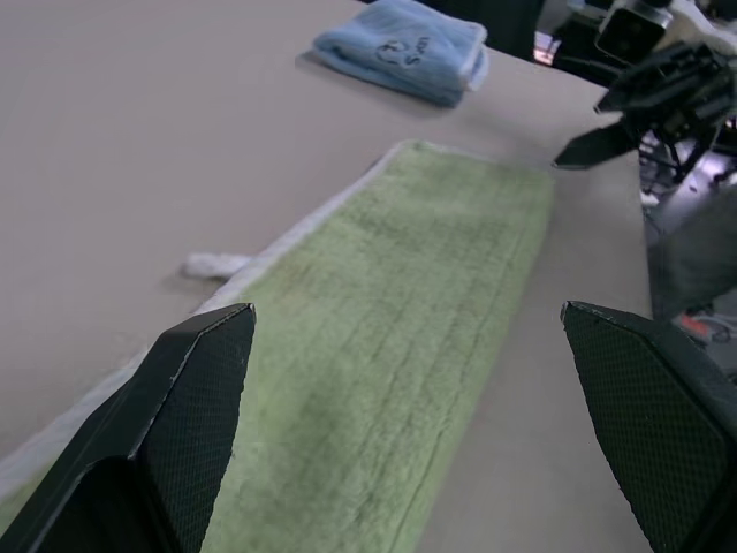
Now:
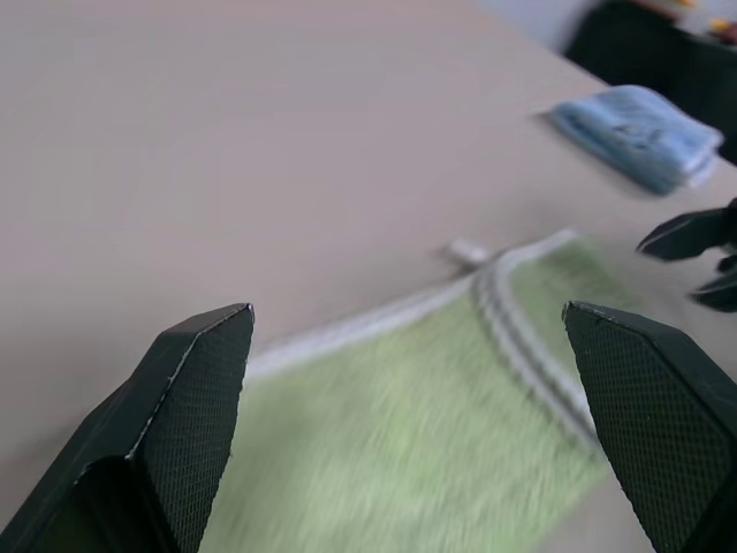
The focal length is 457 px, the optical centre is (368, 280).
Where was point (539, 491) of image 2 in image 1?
out of view
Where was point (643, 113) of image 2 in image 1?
[405, 24]
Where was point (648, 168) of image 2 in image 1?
[428, 82]
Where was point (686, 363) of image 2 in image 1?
on the gripper
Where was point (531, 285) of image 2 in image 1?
[310, 271]
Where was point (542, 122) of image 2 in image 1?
[307, 63]
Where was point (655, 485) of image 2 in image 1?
on the gripper
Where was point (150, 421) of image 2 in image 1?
on the gripper
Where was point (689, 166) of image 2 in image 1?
[465, 68]
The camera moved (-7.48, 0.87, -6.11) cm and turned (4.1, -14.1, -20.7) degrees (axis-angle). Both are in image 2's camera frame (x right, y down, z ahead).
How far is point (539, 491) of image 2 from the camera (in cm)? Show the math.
In image 1: out of view, so can't triangulate
Depth by eye ≈ 19.0 cm
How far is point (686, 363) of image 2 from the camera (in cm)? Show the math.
In image 1: it moves with the camera, so can't triangulate
Depth by eye ≈ 6.8 cm
